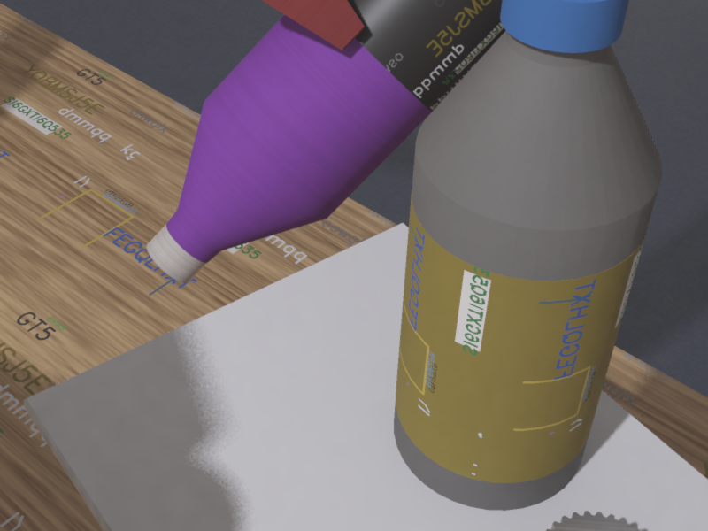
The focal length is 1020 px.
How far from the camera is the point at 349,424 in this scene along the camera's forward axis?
359 mm

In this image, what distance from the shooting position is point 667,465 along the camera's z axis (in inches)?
13.75

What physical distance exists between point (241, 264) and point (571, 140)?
0.603m

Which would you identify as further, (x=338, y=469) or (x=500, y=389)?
(x=338, y=469)

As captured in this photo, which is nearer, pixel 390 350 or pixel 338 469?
pixel 338 469

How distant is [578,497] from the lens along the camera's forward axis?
339 mm

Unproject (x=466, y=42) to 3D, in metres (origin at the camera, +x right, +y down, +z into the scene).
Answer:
(0.054, -0.106, 0.486)

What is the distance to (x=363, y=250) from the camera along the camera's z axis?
42.8 centimetres

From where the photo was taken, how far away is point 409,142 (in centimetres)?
217.4

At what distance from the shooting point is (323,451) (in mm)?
350

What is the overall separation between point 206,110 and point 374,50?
9.2 centimetres

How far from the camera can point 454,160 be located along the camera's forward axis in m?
0.262

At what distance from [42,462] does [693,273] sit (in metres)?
1.470

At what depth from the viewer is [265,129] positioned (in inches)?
19.20

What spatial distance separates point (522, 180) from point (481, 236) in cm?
1.9

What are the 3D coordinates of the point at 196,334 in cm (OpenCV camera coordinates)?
(-6.0, 2.6, 39.0)

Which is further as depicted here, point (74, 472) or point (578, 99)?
point (74, 472)
